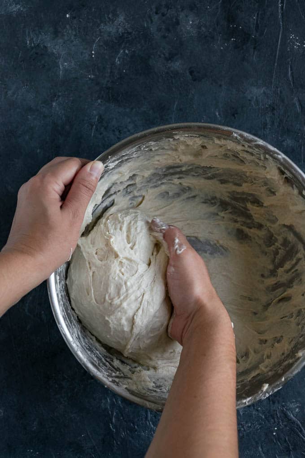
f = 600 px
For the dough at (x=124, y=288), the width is 11.7 cm.
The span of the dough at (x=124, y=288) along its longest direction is 18.5 cm.
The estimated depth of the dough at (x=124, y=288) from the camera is 72.8 cm.
